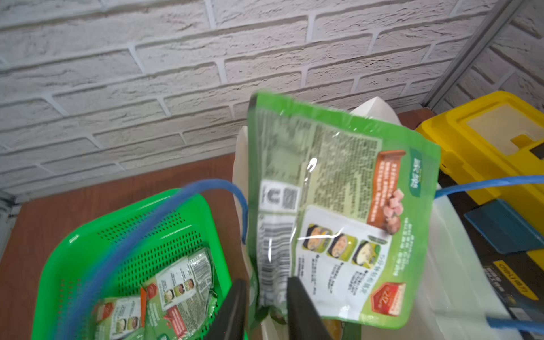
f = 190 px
forward reach from the jaw tips to the green basket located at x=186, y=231 = 26 cm.
the green basket sideways distance from gripper = 18 cm to the left.
